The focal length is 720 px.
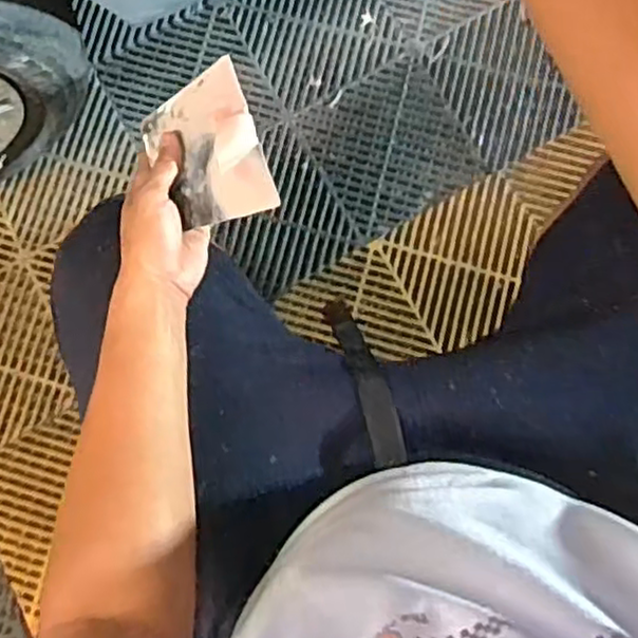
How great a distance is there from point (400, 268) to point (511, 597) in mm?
631

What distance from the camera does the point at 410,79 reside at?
0.987 meters

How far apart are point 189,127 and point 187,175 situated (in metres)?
0.047

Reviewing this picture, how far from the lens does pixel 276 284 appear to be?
38.38 inches

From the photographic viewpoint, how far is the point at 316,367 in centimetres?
63.4

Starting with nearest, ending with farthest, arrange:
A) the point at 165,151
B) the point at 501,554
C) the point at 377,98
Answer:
the point at 501,554, the point at 165,151, the point at 377,98

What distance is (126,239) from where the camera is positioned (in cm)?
56.7

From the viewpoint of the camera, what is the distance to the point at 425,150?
3.257 ft

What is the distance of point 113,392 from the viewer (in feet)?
1.739

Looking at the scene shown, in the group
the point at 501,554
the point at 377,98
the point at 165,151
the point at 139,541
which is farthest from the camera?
the point at 377,98

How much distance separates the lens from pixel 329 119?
0.970 metres

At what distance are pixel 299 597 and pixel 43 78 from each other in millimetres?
482

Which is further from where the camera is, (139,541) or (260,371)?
(260,371)

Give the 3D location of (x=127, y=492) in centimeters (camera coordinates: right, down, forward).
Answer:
(-13.0, 10.9, 50.1)

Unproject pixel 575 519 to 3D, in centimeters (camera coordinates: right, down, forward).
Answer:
(14.9, 11.1, 50.9)

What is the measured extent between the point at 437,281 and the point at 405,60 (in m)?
0.305

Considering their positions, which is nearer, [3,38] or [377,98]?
[3,38]

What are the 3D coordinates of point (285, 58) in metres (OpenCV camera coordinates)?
(-0.046, -0.363, 0.959)

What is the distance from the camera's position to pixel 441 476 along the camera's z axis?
583mm

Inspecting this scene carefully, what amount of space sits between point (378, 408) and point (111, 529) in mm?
227

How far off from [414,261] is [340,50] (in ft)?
1.004

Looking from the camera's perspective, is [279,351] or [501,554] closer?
[501,554]

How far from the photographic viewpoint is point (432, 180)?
994 millimetres
